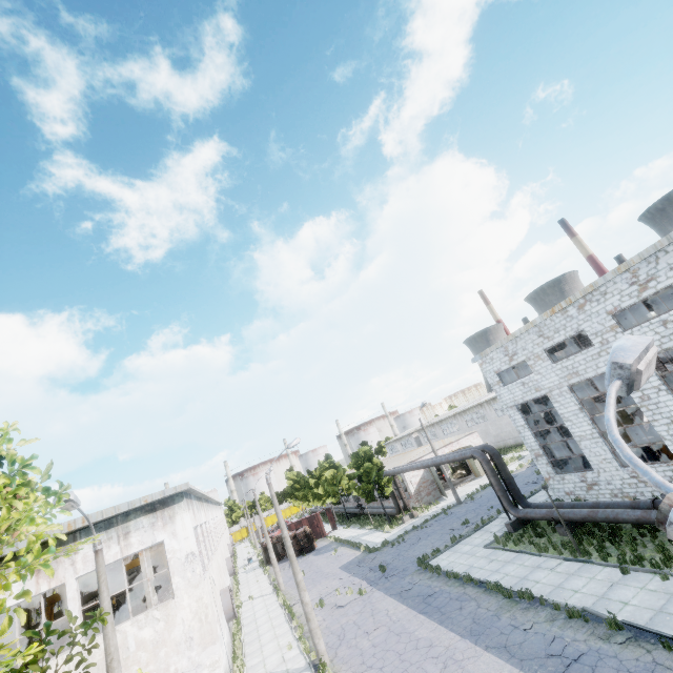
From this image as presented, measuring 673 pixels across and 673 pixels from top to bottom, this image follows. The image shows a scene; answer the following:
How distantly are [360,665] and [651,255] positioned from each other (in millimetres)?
22768

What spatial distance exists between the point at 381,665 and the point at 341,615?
7080 millimetres

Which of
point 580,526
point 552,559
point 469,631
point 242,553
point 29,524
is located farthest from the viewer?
point 242,553

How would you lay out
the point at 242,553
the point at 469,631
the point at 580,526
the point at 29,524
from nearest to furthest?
the point at 29,524
the point at 469,631
the point at 580,526
the point at 242,553

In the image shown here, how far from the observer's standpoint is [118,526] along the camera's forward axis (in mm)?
16672

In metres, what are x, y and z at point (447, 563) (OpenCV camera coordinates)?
(7.04, 14.37, 21.34)

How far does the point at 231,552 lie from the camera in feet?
175

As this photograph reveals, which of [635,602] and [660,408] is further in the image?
[660,408]

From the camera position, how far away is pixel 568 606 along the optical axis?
12.8 m

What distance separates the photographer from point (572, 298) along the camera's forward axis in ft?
62.5

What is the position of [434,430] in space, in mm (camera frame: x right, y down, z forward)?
(20581, 19700, 70438)

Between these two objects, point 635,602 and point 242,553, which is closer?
point 635,602

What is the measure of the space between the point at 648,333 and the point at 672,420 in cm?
437

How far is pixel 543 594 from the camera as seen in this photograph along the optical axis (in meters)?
14.3

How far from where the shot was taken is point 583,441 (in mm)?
20719

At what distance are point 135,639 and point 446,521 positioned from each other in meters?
24.3

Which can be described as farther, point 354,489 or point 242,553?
point 242,553

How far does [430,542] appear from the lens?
26469 mm

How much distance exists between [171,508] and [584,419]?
24.1 metres

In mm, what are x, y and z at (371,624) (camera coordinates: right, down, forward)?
(1873, 15291, 17891)

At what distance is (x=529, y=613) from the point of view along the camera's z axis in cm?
1346

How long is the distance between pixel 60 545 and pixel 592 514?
84.2 ft

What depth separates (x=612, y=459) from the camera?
63.7ft
